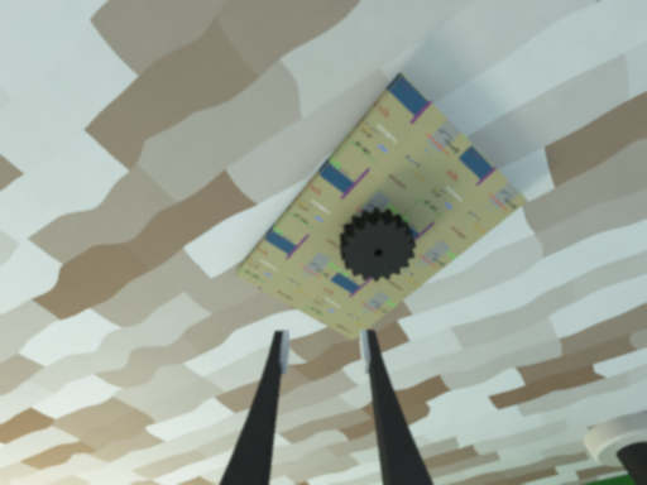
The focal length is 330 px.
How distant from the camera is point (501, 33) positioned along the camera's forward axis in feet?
0.558

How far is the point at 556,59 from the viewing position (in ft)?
0.581

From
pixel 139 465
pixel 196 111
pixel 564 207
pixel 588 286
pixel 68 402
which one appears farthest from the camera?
pixel 139 465

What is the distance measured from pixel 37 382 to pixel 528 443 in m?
0.565

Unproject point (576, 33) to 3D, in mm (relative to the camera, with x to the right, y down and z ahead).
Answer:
(132, -109, 171)

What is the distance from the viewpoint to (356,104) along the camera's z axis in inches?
7.39

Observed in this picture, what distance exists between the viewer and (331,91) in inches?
7.24

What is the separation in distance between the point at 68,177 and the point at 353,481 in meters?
0.505

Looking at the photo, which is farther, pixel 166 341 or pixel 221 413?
pixel 221 413

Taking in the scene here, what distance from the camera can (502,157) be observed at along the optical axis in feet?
0.678

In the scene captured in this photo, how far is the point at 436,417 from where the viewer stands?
375 mm

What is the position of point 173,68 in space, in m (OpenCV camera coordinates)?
(-0.081, -0.094, 0.176)

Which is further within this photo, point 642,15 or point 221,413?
point 221,413

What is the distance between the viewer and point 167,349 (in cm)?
30.2

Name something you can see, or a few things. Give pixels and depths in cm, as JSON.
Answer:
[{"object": "book", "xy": [383, 174], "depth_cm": 20.1}, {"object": "gear", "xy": [373, 238], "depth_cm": 20.6}]

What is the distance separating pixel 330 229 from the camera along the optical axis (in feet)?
0.727

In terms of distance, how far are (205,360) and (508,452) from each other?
1.331ft

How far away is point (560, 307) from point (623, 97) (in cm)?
17.0
